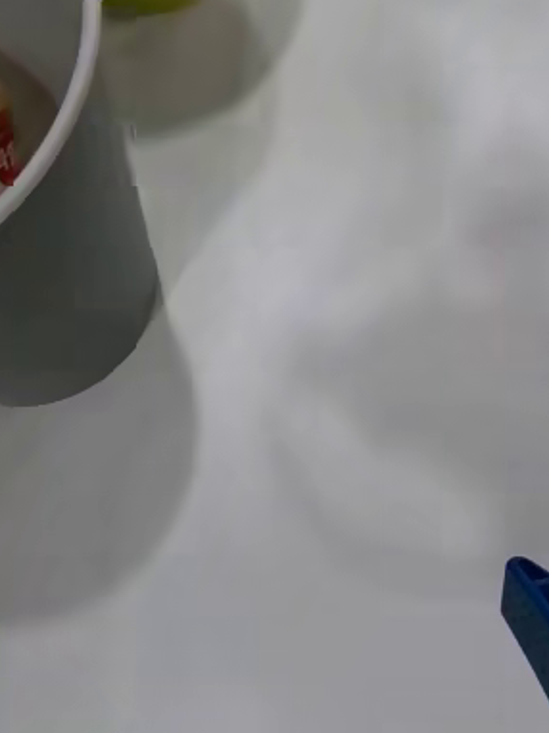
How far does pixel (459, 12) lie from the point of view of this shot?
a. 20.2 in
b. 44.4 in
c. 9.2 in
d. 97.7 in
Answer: a
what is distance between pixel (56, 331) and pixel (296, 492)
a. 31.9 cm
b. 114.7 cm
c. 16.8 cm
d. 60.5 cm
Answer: c
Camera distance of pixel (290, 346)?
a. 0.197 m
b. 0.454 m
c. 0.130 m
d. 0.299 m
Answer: b
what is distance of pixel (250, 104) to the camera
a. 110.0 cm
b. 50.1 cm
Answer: b
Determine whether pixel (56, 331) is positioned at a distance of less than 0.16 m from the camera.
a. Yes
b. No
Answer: b
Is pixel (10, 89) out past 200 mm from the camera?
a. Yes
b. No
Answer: a
